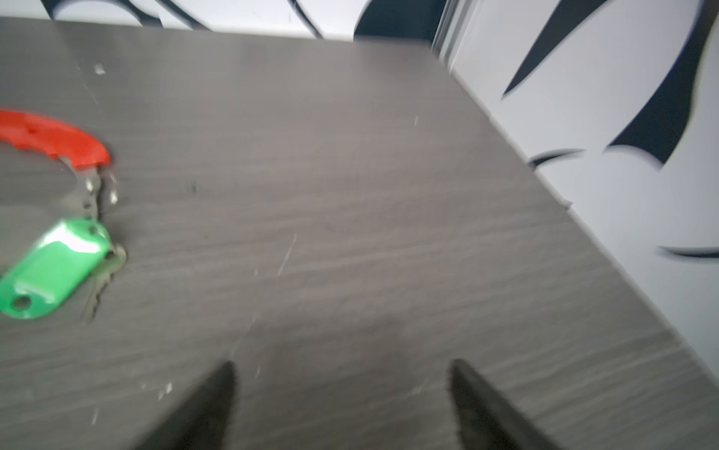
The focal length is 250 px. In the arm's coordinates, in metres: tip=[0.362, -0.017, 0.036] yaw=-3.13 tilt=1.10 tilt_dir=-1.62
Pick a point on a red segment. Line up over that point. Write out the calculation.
Red segment: pixel (58, 144)
Going straight down, the gripper lands at: (332, 384)
Offset right in the picture ≈ -0.195 m
Offset up in the picture ≈ 0.136 m
Picture right, in the arm's axes = (cos(yaw), sin(yaw)) = (cos(-3.13), sin(-3.13)) = (-1.000, -0.012)
Picture up, in the arm's axes = (-sin(yaw), cos(yaw)) = (0.012, -1.000)
Move = offset right · picture right + offset up · picture up = -0.195 · (-1.000, -0.012) + 0.136 · (0.012, -1.000) = (0.197, -0.134) m
New position = tip + move = (0.362, -0.017) + (0.197, -0.134) = (0.559, -0.151) m
Length of the move = √(0.197² + (-0.134)²) = 0.238 m
Lined up already (within 0.02 m)? 0.238 ≥ 0.02, so no
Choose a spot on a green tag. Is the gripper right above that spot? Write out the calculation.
Green tag: pixel (71, 249)
Going straight down, the gripper lands at: (332, 384)
Offset right in the picture ≈ -0.135 m
Offset up in the picture ≈ 0.055 m
Picture right, in the arm's axes = (cos(yaw), sin(yaw)) = (cos(-3.13), sin(-3.13)) = (-1.000, -0.012)
Picture up, in the arm's axes = (-sin(yaw), cos(yaw)) = (0.012, -1.000)
Move = offset right · picture right + offset up · picture up = -0.135 · (-1.000, -0.012) + 0.055 · (0.012, -1.000) = (0.136, -0.053) m
New position = tip + move = (0.362, -0.017) + (0.136, -0.053) = (0.498, -0.070) m
Length of the move = √(0.136² + (-0.053)²) = 0.146 m
Lined up (within 0.02 m)? 0.146 ≥ 0.02, so no
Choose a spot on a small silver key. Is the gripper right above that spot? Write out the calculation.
Small silver key: pixel (116, 258)
Going straight down, the gripper lands at: (332, 384)
Offset right in the picture ≈ -0.124 m
Offset up in the picture ≈ 0.058 m
Picture right, in the arm's axes = (cos(yaw), sin(yaw)) = (cos(-3.13), sin(-3.13)) = (-1.000, -0.012)
Picture up, in the arm's axes = (-sin(yaw), cos(yaw)) = (0.012, -1.000)
Move = offset right · picture right + offset up · picture up = -0.124 · (-1.000, -0.012) + 0.058 · (0.012, -1.000) = (0.125, -0.057) m
New position = tip + move = (0.362, -0.017) + (0.125, -0.057) = (0.487, -0.074) m
Length of the move = √(0.125² + (-0.057)²) = 0.137 m
Lined up (within 0.02 m)? 0.137 ≥ 0.02, so no
